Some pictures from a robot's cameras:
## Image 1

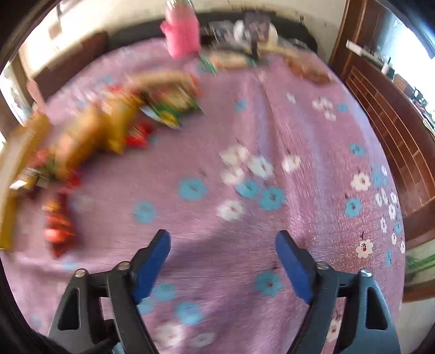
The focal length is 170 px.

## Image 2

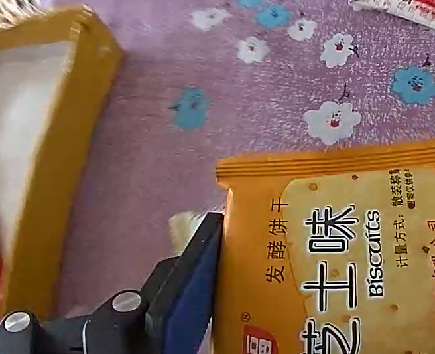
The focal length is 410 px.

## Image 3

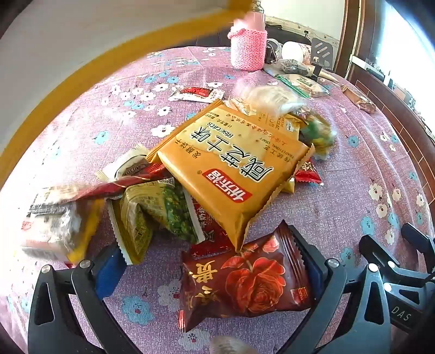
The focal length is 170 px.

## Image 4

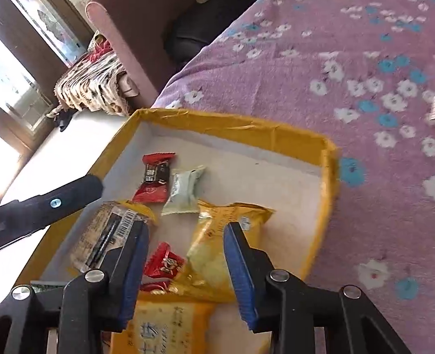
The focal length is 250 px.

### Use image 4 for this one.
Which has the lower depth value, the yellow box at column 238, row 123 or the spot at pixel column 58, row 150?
The closer one is the yellow box at column 238, row 123.

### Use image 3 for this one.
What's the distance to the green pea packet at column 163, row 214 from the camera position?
Approximately 8.1 cm.

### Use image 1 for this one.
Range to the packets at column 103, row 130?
The camera is 13.9 cm from the packets at column 103, row 130.

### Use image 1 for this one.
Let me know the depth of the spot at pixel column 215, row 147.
About 17.3 cm from the camera.

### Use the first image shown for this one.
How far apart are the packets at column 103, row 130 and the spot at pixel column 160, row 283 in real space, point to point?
roughly 15.9 cm

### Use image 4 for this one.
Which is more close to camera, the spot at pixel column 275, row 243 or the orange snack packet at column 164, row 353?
Going with the orange snack packet at column 164, row 353.

